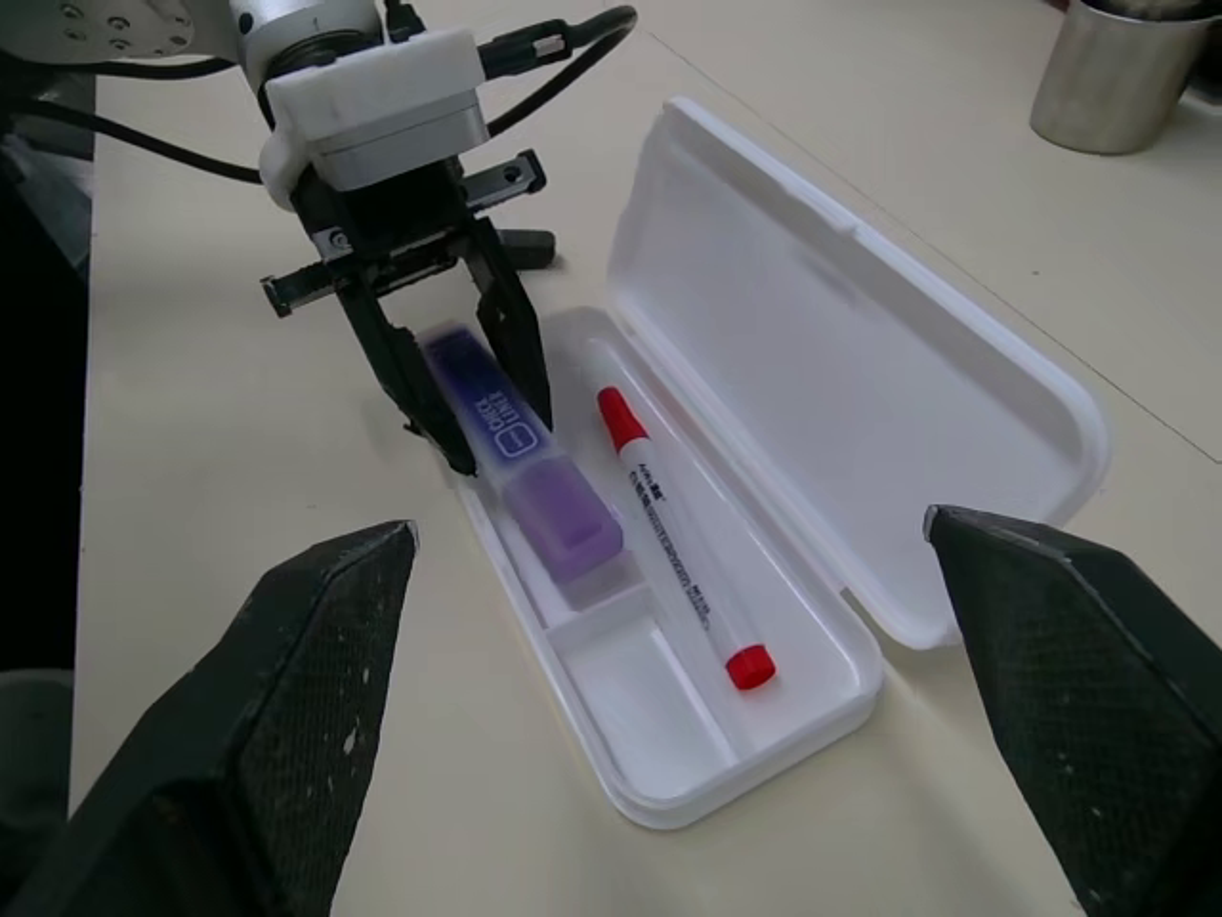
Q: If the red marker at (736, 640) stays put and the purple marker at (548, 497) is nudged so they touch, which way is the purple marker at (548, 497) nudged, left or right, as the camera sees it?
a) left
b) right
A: b)
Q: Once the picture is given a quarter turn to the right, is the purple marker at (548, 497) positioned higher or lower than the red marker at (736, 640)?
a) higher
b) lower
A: a)
